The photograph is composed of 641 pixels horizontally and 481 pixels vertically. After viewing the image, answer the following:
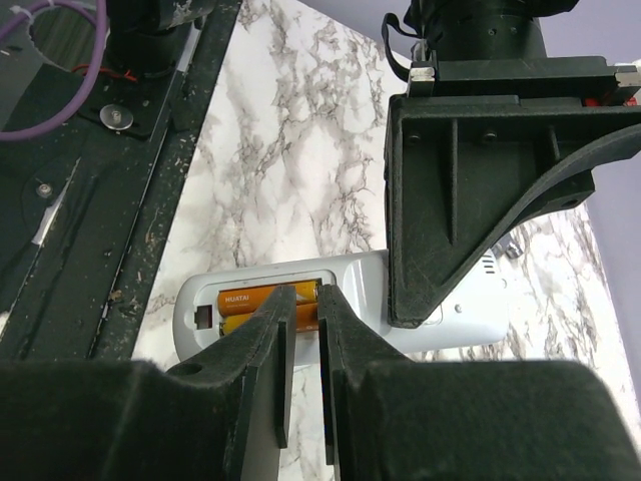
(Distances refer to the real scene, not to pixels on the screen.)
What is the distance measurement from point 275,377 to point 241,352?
0.059 ft

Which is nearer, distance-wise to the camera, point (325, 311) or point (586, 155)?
point (325, 311)

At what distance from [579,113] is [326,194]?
34.6 centimetres

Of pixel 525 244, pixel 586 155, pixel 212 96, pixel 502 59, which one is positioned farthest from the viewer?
pixel 525 244

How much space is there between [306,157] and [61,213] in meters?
0.27

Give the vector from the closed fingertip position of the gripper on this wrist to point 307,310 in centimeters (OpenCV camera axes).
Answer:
(0.0, 0.7, 0.8)

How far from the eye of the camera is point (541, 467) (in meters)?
0.03

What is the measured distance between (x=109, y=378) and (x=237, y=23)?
58.8 centimetres

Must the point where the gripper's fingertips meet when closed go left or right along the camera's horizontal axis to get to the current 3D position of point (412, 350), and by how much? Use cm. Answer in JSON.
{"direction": "right", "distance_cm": 4.2}

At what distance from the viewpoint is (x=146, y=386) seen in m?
0.04

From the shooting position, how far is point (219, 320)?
16.4 centimetres

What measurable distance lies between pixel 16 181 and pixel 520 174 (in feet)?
1.26

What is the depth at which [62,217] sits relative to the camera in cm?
34.0

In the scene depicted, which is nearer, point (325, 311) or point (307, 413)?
point (325, 311)

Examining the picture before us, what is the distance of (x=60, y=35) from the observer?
0.40 m

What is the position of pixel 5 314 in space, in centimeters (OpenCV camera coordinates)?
(-24.2, 5.4, 29.6)

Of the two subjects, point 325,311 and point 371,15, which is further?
point 371,15

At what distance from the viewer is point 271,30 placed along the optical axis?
548 mm

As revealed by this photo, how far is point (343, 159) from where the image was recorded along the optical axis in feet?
1.68

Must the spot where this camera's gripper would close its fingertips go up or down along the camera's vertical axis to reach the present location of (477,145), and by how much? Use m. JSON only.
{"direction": "up", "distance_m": 0.059}

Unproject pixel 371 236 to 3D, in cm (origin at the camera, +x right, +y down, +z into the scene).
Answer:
(5.9, -0.7, 48.4)

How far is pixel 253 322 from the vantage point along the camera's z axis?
0.10 metres

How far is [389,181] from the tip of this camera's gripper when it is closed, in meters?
0.06

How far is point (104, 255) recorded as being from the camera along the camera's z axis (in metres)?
0.35

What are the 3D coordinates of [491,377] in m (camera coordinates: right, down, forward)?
(0.014, 0.011, 0.033)

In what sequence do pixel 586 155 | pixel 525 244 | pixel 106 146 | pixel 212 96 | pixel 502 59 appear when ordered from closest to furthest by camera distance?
1. pixel 586 155
2. pixel 502 59
3. pixel 106 146
4. pixel 212 96
5. pixel 525 244

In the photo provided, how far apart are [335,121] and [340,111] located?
2.3 cm
